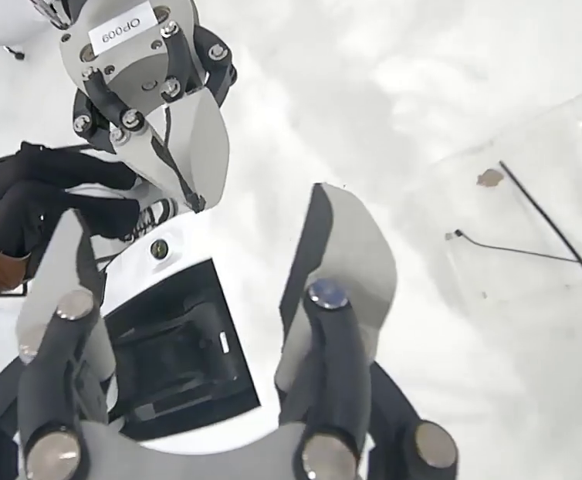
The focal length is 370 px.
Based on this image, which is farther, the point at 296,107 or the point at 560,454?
the point at 296,107

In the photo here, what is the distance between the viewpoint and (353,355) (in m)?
0.08

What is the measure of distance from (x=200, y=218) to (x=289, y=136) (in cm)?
13.4

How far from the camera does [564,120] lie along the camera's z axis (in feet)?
0.79

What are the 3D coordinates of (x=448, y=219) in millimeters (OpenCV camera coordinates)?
(105, -15, 278)

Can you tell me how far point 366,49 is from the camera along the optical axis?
29.8 cm

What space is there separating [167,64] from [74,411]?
15.2 cm

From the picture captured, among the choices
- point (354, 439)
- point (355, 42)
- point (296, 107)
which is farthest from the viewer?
point (296, 107)

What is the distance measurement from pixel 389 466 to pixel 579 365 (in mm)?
221

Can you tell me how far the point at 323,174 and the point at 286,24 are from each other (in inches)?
5.89

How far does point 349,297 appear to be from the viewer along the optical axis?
0.09 m

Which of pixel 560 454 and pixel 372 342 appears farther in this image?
pixel 560 454

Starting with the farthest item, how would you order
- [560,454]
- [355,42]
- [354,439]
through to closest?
[355,42]
[560,454]
[354,439]

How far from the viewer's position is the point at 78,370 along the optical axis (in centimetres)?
7.2

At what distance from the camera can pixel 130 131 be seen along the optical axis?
0.512ft

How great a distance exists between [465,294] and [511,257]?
0.119 ft

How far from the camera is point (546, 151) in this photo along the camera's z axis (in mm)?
247

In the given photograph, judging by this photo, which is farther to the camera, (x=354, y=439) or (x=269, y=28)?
(x=269, y=28)

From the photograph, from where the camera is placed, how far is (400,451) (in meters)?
0.08

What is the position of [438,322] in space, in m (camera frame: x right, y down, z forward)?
(0.097, 0.054, 0.286)

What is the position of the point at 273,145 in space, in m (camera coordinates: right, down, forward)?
(-0.015, -0.087, 0.348)

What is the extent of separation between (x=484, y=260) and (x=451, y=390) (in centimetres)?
8.8

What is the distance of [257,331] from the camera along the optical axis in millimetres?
363
